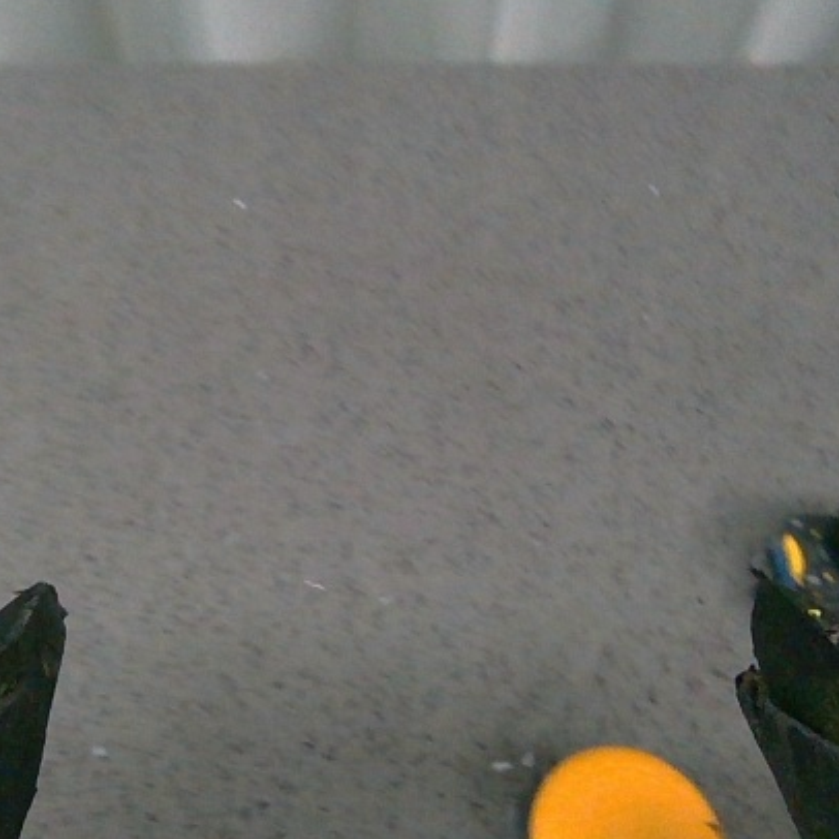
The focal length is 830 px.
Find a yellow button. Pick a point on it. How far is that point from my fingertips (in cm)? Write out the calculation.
Where the fingertips would meet: at (391, 597), depth ~ 10.2 cm
Yellow button: at (625, 833), depth ~ 16.4 cm
Forward = object depth - fingertip depth = 16.4 - 10.2 = 6.2 cm
Right of the fingertips ~ 5.2 cm
Down from the fingertips ~ 6.1 cm
Distance = sqrt(forward**2 + right**2 + down**2) = sqrt(6.2**2 + 5.2**2 + 6.1**2) = 10.1 cm
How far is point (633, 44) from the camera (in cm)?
47.4
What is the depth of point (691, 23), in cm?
46.3
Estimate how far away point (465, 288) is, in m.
0.365
